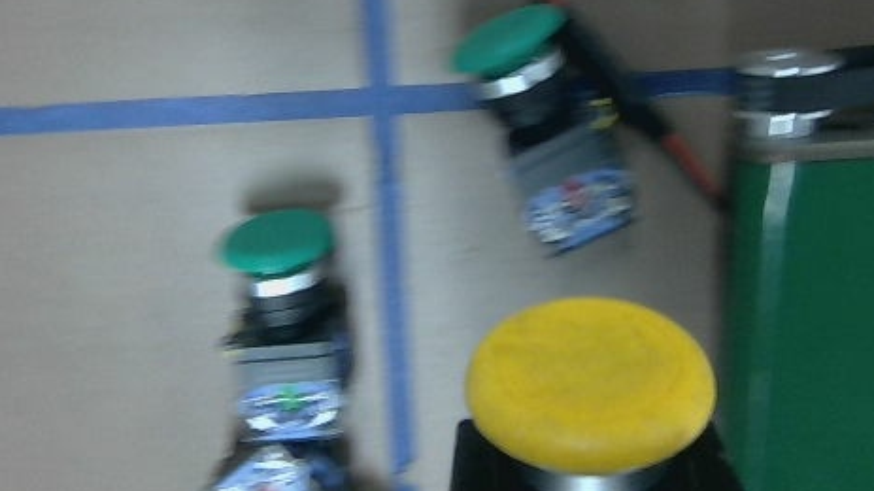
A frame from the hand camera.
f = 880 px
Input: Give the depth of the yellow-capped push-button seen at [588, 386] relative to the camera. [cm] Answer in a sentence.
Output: The estimated depth of the yellow-capped push-button seen at [588, 386] from the camera is 13.7 cm.
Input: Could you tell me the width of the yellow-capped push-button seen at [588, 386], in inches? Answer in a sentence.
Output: A gripper closing on the yellow-capped push-button seen at [588, 386] needs an opening of about 1.6 in.
